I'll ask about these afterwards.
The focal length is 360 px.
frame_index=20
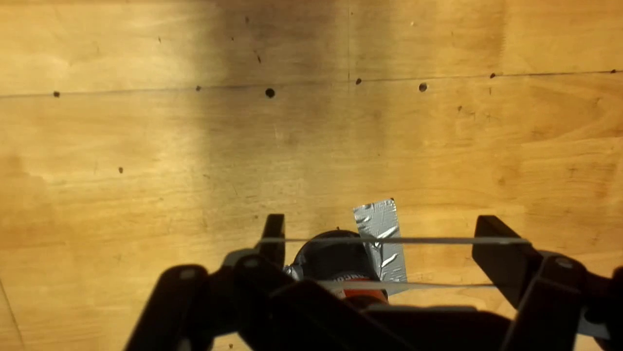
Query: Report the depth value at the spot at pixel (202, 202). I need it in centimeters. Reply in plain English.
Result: The depth is 37.9 cm.
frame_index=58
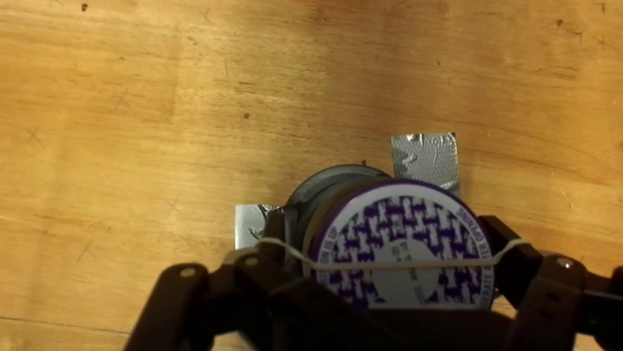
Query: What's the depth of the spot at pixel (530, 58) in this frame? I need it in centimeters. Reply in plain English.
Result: That's 27.3 cm.
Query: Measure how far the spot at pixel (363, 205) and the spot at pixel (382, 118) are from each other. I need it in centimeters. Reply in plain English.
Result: Somewhere around 15.8 cm.
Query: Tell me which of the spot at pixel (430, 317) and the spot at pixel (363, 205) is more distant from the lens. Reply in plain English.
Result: The more distant is the spot at pixel (363, 205).
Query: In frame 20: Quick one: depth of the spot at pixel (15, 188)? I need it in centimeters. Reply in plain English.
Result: 35.3 cm, roughly.
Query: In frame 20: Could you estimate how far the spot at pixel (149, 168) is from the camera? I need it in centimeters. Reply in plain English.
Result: Around 36.2 cm.
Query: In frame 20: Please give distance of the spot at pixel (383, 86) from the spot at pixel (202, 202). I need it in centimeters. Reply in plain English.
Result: Close to 22.5 cm.
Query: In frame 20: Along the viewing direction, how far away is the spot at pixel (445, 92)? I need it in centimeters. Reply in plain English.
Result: Looks like 37.9 cm.
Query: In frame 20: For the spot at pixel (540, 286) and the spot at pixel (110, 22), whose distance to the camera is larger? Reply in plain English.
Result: The spot at pixel (110, 22) is further away.
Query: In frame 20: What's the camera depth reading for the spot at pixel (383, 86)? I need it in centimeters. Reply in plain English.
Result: Looks like 36.8 cm.
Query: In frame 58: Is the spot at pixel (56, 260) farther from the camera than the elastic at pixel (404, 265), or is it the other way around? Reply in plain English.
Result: The spot at pixel (56, 260), it's more distant.
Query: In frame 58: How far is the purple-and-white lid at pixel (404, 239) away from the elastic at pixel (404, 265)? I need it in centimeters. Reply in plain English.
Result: My estimate is 0.9 cm.
